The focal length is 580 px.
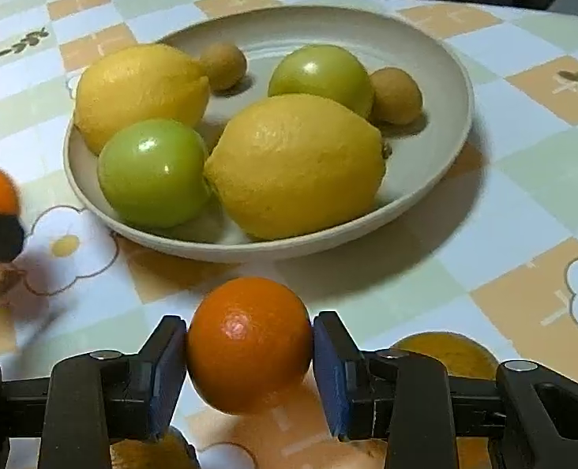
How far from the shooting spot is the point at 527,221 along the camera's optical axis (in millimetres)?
233

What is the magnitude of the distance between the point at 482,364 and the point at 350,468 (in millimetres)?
55

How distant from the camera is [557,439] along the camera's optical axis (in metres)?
0.07

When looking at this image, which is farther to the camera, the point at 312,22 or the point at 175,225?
the point at 312,22

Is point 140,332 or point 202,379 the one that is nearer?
point 202,379

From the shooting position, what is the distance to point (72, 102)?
0.35 meters

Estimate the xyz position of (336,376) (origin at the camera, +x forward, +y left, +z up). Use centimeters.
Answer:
(11.2, -0.9, -2.7)

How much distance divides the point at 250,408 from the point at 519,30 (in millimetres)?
308

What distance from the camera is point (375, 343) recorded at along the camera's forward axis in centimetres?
20.4

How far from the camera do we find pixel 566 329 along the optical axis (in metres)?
0.20

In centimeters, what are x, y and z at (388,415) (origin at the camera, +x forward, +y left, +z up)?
(10.2, -1.8, -3.3)

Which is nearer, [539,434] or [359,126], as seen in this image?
[539,434]

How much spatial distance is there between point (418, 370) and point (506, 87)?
0.822 feet

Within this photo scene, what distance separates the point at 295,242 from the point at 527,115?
0.16 m

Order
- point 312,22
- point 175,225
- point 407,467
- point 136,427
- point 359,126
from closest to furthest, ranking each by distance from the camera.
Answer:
point 407,467, point 136,427, point 359,126, point 175,225, point 312,22

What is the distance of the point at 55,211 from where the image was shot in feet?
0.90

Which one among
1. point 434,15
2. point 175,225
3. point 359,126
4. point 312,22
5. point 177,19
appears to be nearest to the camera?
point 359,126

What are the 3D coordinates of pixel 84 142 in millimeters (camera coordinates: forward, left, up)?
(275, 100, 44)

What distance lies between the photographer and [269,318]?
0.460 feet

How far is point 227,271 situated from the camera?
0.24m

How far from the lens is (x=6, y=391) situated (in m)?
0.09

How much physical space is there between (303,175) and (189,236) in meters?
0.07
